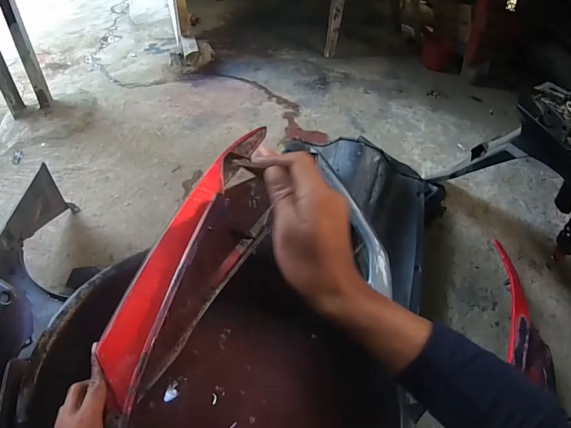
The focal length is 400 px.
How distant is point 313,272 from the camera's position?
0.30 m

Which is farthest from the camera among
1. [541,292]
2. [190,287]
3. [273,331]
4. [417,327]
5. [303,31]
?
[303,31]

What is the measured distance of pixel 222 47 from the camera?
5.040 ft

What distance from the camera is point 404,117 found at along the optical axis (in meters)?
1.29

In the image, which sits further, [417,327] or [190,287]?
[190,287]

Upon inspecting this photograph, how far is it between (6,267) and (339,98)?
3.700 ft

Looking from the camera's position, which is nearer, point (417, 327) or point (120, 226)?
point (417, 327)

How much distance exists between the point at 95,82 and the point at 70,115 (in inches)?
12.87

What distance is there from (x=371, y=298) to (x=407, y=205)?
0.58 metres

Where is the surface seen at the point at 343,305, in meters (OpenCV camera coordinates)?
(0.048, 0.071, 0.307)

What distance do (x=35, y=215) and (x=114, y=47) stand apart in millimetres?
1258

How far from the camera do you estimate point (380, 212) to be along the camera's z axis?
0.85m

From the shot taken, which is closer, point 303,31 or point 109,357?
point 109,357

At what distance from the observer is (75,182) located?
3.146 feet

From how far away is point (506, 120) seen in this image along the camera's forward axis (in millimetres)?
1331

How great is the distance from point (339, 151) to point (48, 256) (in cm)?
69.9

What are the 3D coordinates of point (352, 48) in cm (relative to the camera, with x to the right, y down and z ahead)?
(33.2, -73.3, 165.3)

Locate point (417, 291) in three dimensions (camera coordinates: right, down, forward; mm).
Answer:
(269, 144, 751)

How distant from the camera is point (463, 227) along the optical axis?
0.95 m

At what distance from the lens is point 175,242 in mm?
371

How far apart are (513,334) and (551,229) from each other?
51.7 centimetres

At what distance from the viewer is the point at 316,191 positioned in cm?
31.4

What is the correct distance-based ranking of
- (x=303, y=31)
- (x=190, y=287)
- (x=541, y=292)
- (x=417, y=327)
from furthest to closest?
(x=303, y=31) → (x=541, y=292) → (x=190, y=287) → (x=417, y=327)
